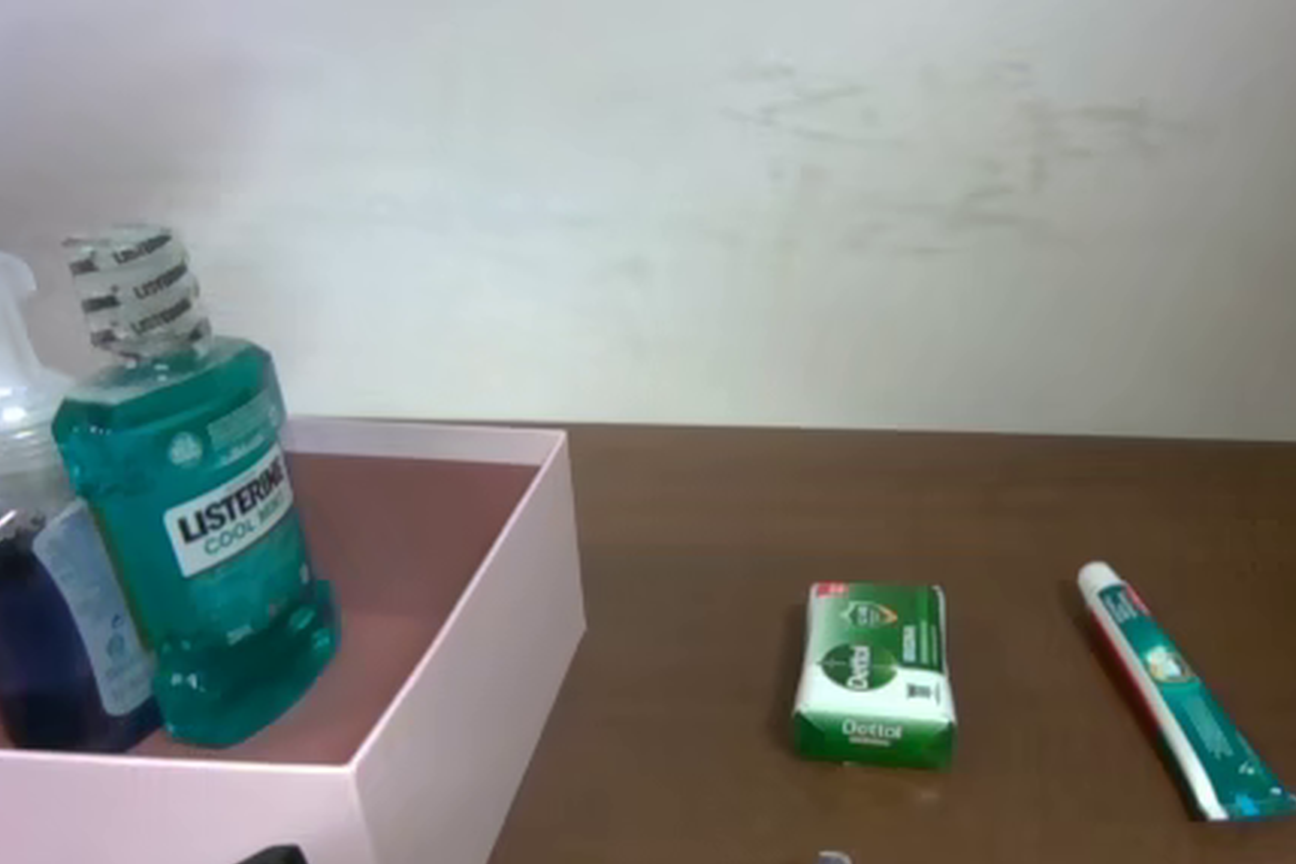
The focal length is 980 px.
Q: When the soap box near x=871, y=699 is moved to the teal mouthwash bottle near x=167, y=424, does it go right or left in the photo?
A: Left
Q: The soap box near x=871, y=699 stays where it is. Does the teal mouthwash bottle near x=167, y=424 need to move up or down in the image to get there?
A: Down
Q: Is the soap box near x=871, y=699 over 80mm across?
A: No
